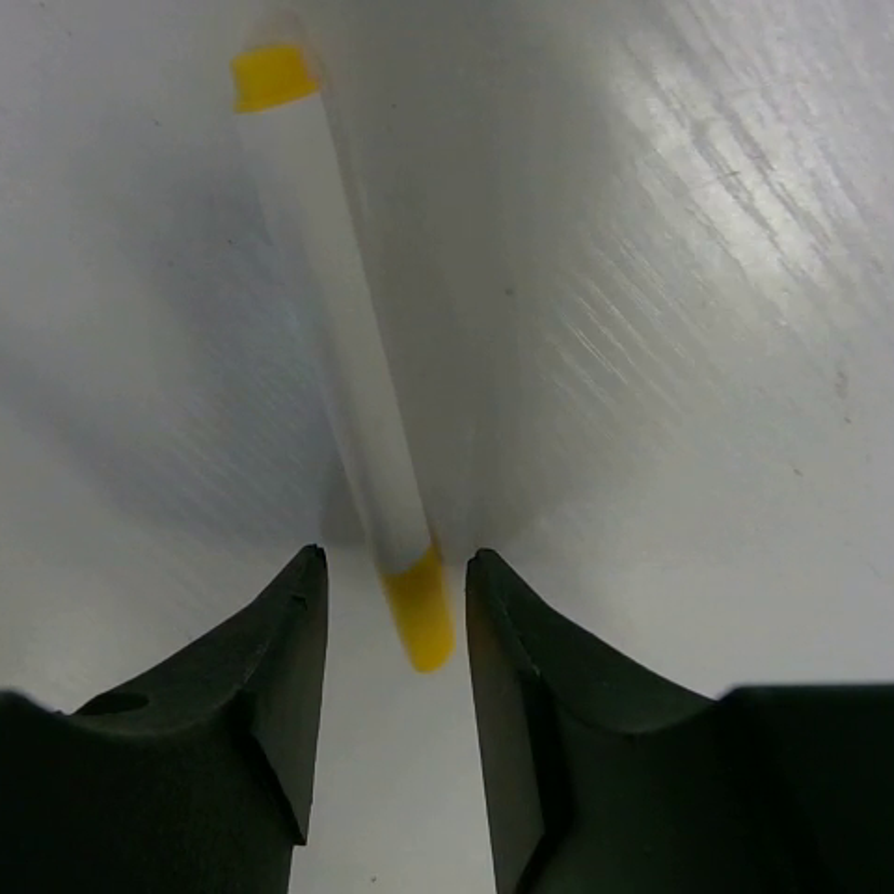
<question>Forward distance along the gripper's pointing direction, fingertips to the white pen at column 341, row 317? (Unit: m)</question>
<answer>0.017 metres</answer>
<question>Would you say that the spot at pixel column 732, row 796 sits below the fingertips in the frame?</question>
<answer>yes</answer>
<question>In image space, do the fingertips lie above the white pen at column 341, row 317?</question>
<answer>no</answer>
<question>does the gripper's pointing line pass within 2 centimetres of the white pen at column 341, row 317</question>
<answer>no</answer>
